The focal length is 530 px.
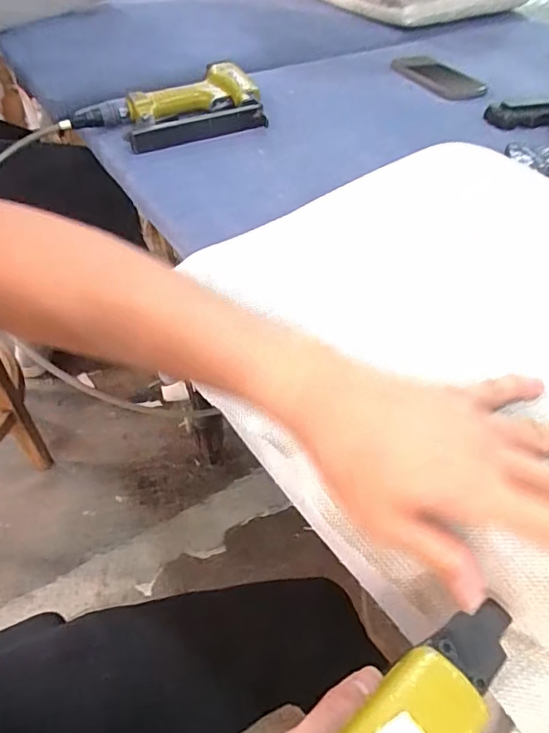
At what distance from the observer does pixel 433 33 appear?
977 mm

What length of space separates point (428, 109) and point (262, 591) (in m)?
0.712

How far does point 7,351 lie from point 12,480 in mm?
294

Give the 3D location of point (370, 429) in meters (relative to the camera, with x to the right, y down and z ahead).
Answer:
(0.046, 0.031, 0.251)

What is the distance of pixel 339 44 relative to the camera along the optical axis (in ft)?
3.055

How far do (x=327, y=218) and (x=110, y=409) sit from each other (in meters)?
0.986

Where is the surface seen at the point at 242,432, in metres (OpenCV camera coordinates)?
(-0.024, 0.050, 0.392)

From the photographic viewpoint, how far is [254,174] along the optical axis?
639mm

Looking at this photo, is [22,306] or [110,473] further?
[110,473]

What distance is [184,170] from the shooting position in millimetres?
656

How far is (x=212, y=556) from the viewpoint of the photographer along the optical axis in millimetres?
1093

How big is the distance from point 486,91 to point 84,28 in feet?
2.252

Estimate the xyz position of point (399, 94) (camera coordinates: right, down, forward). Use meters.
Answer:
(0.198, -0.426, 0.831)

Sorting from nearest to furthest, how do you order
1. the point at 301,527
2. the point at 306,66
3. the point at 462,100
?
the point at 462,100 → the point at 306,66 → the point at 301,527

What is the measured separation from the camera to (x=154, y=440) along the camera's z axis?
127.0 centimetres

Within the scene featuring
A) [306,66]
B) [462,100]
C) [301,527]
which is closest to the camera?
[462,100]

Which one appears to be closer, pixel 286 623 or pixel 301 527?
pixel 286 623

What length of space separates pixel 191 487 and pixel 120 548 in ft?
0.644

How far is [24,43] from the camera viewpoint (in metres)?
0.934

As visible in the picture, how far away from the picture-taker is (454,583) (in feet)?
0.873

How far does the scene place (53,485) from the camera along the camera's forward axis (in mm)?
1199

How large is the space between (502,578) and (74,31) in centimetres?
106.2

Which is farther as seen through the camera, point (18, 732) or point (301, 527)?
point (301, 527)
